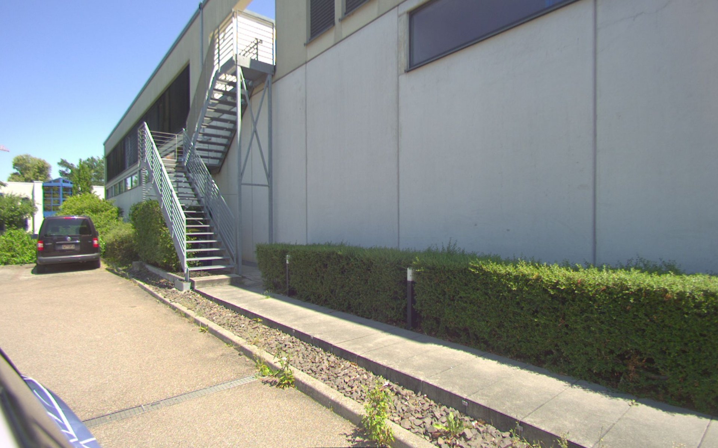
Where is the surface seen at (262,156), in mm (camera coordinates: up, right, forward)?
(1746, -2469, 10093)

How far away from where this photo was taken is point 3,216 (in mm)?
46393

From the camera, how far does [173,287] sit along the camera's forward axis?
27.7 ft

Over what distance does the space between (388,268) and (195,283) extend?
4683 mm

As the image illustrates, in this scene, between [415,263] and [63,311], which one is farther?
[63,311]

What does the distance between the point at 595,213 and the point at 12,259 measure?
19426 mm

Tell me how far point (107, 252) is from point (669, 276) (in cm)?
1786

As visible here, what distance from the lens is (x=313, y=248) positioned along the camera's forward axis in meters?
7.07

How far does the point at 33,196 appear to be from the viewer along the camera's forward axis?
52.2 metres

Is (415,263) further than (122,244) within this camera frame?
No

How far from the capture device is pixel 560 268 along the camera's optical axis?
3472 millimetres

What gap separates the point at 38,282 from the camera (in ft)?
35.6

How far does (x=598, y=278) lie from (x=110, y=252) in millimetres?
15828

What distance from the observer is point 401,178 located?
6156 mm

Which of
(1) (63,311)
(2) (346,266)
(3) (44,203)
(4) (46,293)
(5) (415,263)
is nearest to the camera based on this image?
(5) (415,263)

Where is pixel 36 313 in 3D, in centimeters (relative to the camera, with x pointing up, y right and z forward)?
(-164, -588, 692)

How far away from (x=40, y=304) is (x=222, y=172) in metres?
6.06

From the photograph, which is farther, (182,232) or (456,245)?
(182,232)

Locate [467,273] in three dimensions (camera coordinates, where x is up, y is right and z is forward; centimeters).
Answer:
(-50, 116, 379)

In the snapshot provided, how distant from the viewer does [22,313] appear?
7.01 metres

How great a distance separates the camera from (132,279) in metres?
10.1

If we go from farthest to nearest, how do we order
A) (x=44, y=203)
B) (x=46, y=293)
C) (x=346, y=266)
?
(x=44, y=203)
(x=46, y=293)
(x=346, y=266)

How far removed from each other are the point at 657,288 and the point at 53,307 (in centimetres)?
940
